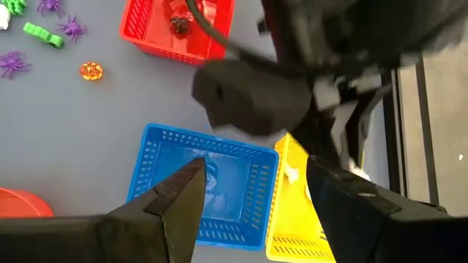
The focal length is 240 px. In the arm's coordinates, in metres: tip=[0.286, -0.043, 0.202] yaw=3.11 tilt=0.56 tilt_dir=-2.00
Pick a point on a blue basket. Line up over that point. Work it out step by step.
Blue basket: at (158, 164)
Spot straight below the gripper: (202, 168)
Gap right in the image ≈ -0.055 m
Gap up in the image ≈ 0.004 m
Image right, in the arm's axes = (cos(yaw), sin(yaw)) = (cos(3.11), sin(3.11)) = (-1.000, 0.032)
Image up, in the arm's axes = (-sin(yaw), cos(yaw)) = (-0.032, -1.000)
Move = gap right * image right + gap up * image up = -0.055 * (-1.000, 0.032) + 0.004 * (-0.032, -1.000) = (0.055, -0.006) m
New position = tip + move = (0.286, -0.043) + (0.055, -0.006) = (0.341, -0.049) m
Length of the move = sqrt(0.055^2 + (-0.006)^2) = 0.055 m
Lined up before moving (within 0.02 m)? 0.055 >= 0.02, so no
